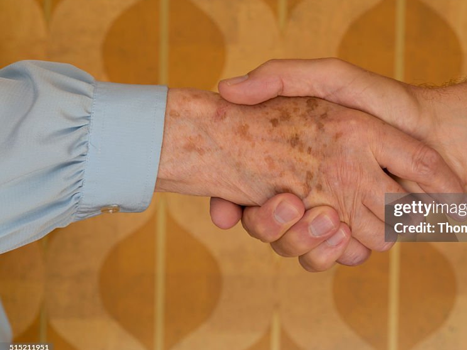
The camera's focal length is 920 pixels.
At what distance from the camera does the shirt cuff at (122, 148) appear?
55.9 cm
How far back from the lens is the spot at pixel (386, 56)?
80.4 cm
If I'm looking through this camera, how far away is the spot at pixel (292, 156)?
59.7 cm
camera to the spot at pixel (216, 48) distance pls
79.6 cm
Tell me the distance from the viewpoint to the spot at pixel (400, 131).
60.3 cm
